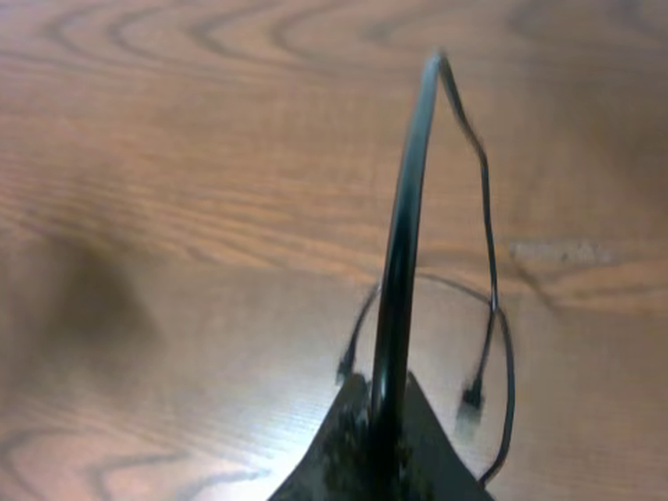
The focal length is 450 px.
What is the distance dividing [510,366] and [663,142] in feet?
0.756

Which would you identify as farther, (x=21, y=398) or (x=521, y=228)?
(x=21, y=398)

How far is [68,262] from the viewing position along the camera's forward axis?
0.501 m

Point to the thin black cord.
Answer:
[489,209]

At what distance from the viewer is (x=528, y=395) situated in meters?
0.358

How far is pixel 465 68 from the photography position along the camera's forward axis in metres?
0.415

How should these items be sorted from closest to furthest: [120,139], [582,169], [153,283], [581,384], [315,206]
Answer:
[581,384], [582,169], [315,206], [153,283], [120,139]

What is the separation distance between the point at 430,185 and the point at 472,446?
0.743ft

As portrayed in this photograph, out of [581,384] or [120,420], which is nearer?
[581,384]

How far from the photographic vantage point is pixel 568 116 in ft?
1.257

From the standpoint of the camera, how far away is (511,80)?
40.2 cm

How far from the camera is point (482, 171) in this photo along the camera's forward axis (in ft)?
1.301

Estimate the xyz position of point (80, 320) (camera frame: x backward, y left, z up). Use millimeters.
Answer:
(-486, 260, -72)

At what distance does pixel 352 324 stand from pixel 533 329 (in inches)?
6.12

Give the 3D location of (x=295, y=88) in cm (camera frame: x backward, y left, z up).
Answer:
(-46.1, 3.8, 16.4)

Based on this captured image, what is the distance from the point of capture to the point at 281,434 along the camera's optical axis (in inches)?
16.13

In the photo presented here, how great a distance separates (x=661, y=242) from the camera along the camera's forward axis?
347 millimetres

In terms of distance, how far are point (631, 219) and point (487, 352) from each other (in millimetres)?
164
